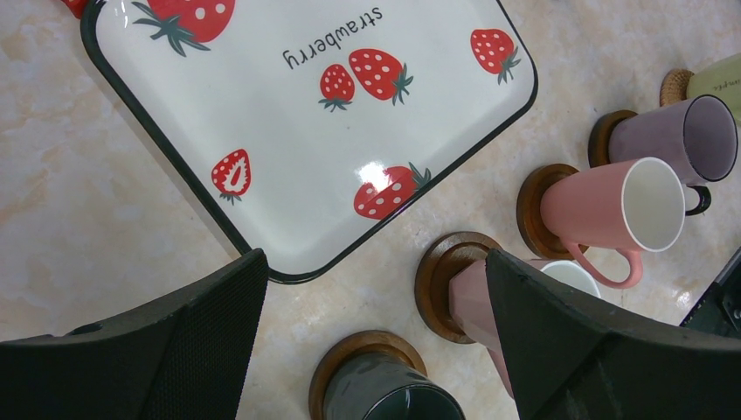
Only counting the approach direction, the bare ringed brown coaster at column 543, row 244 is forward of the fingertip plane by 15.2 centimetres.
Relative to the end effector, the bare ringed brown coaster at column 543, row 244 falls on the right.
